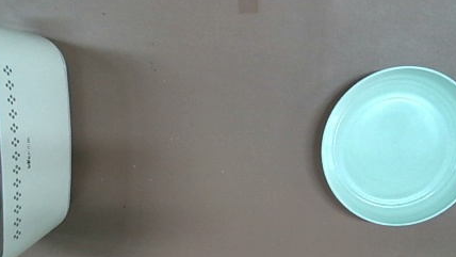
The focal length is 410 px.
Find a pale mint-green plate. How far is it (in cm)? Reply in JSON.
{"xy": [403, 141], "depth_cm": 52.1}
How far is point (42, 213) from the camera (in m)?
0.45
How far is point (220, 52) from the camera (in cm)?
51.1
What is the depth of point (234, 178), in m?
0.54
